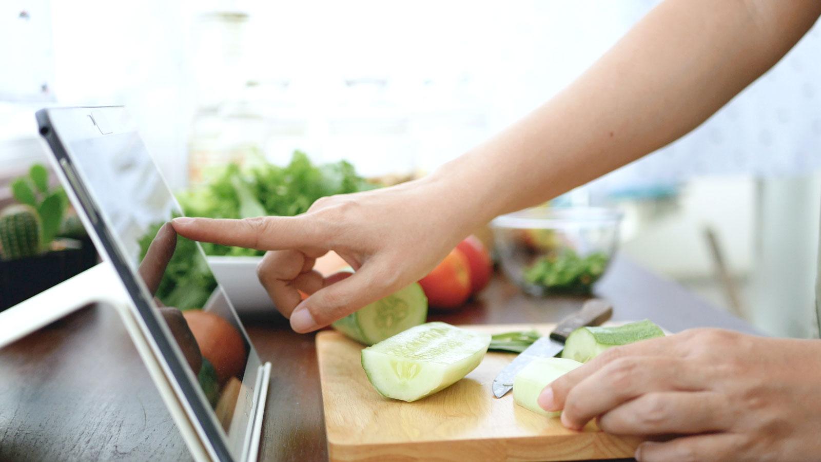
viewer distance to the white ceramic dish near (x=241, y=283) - 112.2 centimetres
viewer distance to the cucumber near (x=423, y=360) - 84.5 centimetres
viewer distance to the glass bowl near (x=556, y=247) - 135.7 centimetres
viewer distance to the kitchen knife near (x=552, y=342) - 97.7 centimetres
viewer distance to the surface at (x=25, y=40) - 122.4 centimetres
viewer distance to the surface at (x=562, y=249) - 135.4 centimetres
